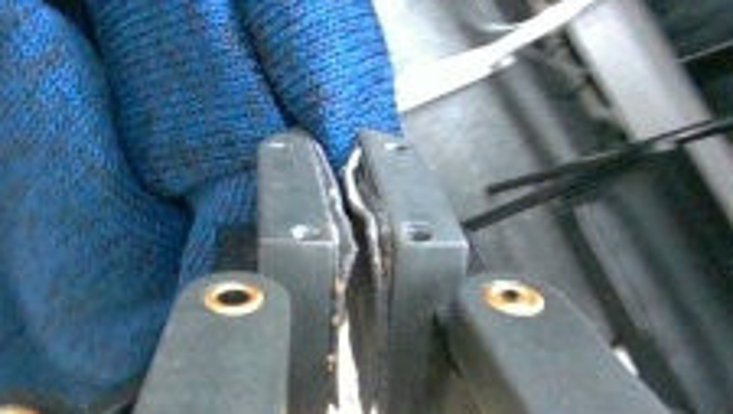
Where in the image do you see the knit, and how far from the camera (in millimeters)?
(73, 63), 146 millimeters

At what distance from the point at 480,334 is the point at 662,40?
171.1 centimetres

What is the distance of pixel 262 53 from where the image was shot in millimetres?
132

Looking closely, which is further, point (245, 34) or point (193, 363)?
point (245, 34)

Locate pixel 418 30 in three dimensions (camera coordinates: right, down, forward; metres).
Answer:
(0.123, -0.425, 1.709)

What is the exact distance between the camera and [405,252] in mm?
77

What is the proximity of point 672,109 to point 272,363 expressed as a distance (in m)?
1.691

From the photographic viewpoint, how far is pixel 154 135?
14.2 cm

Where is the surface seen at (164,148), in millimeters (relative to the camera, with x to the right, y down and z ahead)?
(-41, -12, 140)

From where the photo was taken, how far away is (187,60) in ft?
0.441

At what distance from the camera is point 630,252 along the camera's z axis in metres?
1.060

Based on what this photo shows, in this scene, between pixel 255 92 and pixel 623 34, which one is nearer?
pixel 255 92

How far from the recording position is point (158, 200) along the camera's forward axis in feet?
0.494

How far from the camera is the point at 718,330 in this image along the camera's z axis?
1103 millimetres

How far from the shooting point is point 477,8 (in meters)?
1.893

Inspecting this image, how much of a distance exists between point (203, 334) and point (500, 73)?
1.876 meters

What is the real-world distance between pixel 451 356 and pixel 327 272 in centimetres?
1.6

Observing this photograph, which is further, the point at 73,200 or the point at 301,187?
the point at 73,200
